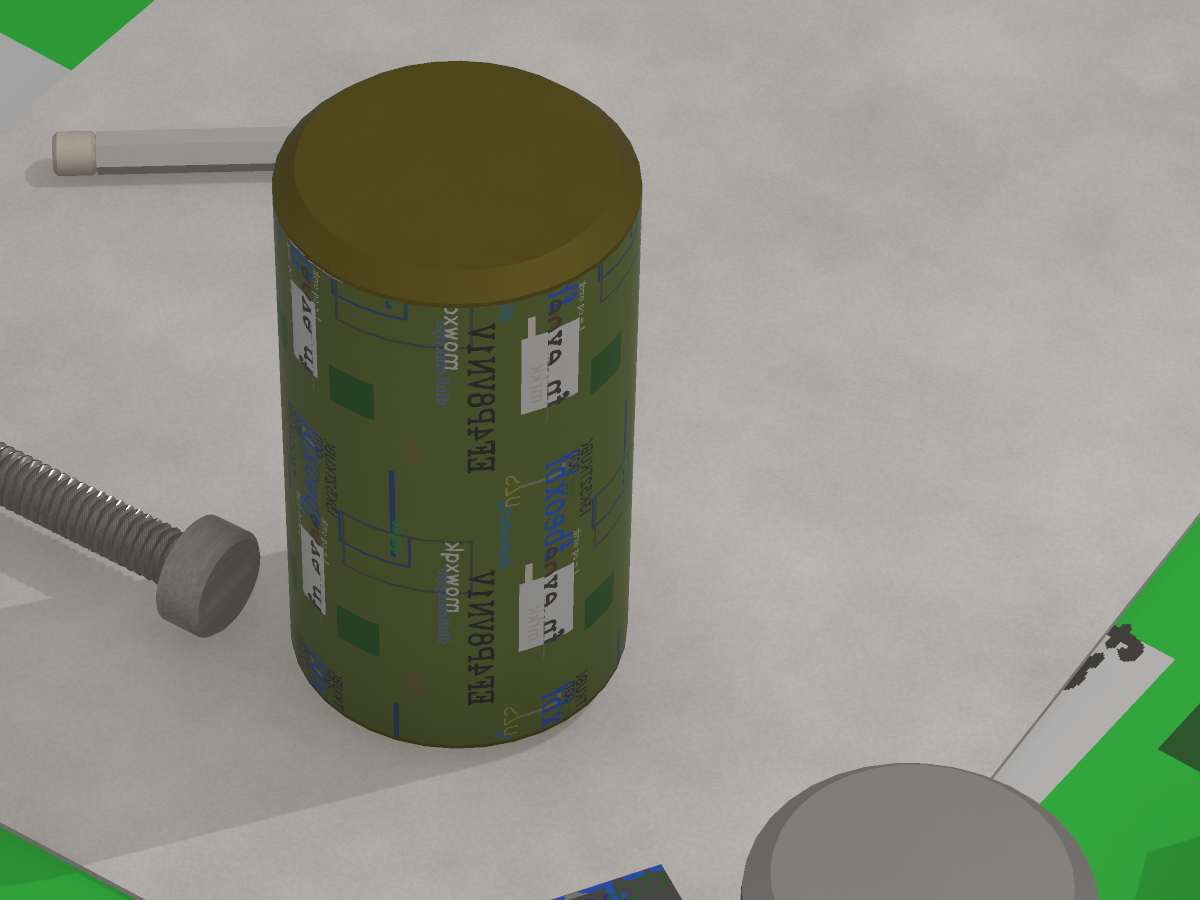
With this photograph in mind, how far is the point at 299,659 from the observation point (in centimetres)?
85.2

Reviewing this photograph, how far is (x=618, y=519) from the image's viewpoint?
0.825 meters

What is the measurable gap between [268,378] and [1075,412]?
0.169 meters

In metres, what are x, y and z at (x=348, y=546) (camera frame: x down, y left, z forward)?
(0.018, 0.046, 0.811)

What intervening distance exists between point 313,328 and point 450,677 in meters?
0.082

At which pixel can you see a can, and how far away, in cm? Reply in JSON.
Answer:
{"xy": [458, 399], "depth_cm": 77.6}

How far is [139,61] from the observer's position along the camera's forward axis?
0.994m

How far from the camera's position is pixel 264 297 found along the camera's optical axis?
937 millimetres

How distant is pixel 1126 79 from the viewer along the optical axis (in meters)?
0.996

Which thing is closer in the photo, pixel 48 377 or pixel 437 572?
pixel 437 572

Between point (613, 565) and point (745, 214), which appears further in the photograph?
point (745, 214)

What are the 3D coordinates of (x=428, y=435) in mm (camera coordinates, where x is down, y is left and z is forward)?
(-3, 31, 782)

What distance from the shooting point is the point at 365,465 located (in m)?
0.793

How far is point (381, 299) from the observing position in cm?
76.3

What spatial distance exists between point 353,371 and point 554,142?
0.055m

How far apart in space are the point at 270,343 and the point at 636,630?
0.113 meters

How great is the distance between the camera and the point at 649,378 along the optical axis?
0.921 metres

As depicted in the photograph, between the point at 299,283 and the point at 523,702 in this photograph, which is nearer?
the point at 299,283
